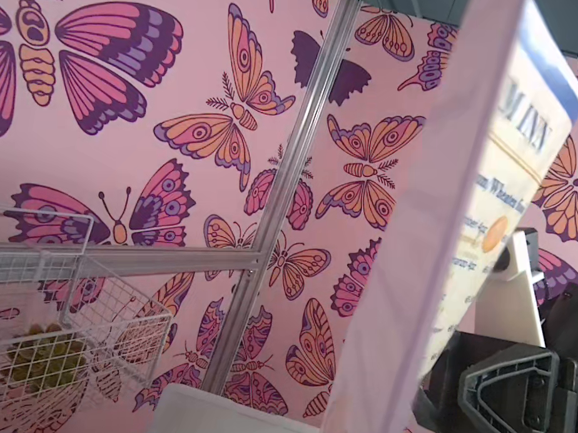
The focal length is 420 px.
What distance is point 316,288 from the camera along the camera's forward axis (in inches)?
33.67

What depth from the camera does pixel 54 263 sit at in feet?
1.65

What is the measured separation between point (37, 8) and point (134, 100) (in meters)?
0.14

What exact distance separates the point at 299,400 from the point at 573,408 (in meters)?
0.67

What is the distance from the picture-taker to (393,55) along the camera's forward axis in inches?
32.56

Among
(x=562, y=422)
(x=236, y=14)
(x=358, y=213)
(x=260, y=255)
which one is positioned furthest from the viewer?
(x=260, y=255)

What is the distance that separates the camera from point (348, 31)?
866 millimetres

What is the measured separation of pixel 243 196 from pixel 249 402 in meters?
0.41

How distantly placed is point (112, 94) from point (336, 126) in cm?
44.4

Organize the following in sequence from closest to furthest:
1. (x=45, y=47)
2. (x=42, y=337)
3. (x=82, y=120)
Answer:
(x=42, y=337), (x=45, y=47), (x=82, y=120)

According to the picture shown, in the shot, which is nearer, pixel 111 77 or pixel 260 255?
pixel 111 77

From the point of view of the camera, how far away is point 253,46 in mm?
717

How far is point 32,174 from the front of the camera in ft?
1.67

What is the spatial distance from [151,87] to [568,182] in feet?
2.16

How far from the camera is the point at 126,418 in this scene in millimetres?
748

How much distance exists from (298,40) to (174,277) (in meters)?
0.46

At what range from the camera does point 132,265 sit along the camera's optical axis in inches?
23.64

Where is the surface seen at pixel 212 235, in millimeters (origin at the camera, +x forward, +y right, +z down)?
(782, -129, 33)

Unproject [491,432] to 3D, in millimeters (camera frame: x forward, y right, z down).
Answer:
(213, 112, 112)

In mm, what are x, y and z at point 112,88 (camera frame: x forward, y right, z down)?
(551, -202, -141)

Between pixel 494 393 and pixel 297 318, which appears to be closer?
pixel 494 393

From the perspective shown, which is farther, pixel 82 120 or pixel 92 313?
pixel 92 313

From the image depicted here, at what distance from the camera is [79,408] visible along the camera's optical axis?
660 mm
